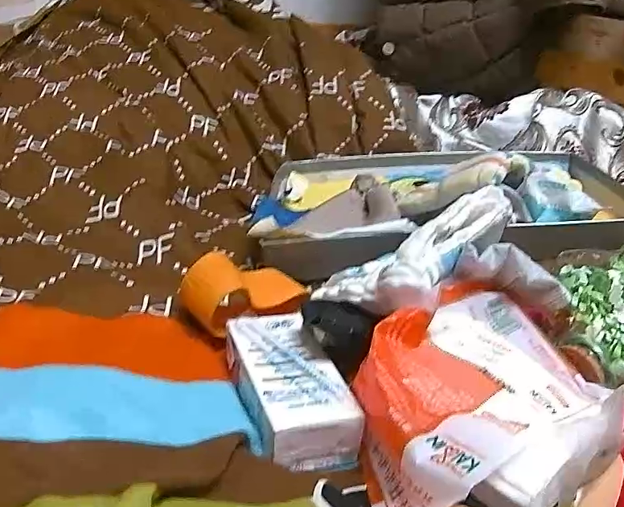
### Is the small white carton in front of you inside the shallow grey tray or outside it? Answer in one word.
Outside

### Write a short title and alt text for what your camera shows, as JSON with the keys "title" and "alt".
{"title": "Clutter on patterned fabric", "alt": "A grey tray of assorted items, a white carton, a strip of orange material and a red and white plastic bag lie among brown and striped fabrics."}

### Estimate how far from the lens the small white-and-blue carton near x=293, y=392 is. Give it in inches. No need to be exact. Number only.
12

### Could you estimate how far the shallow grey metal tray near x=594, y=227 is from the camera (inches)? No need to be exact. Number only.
17

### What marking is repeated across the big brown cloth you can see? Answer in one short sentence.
The letters PF are repeated across it in white, among dotted lines.

